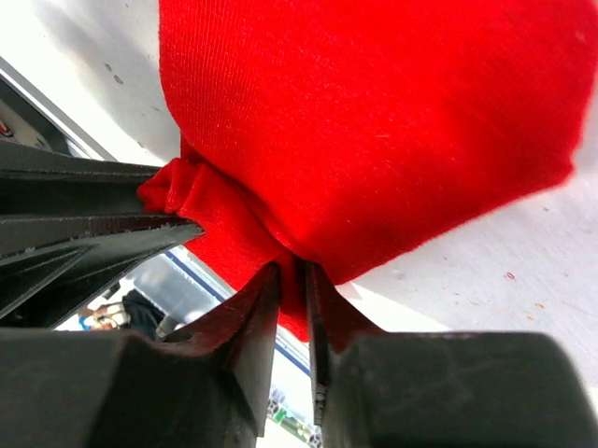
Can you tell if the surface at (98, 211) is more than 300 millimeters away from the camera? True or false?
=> False
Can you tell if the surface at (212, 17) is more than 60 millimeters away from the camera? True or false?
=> True
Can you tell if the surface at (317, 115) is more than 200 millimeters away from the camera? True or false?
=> False
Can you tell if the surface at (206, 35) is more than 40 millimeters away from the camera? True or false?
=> True
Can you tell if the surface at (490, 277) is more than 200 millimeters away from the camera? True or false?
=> False
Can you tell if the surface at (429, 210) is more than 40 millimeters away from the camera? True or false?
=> True
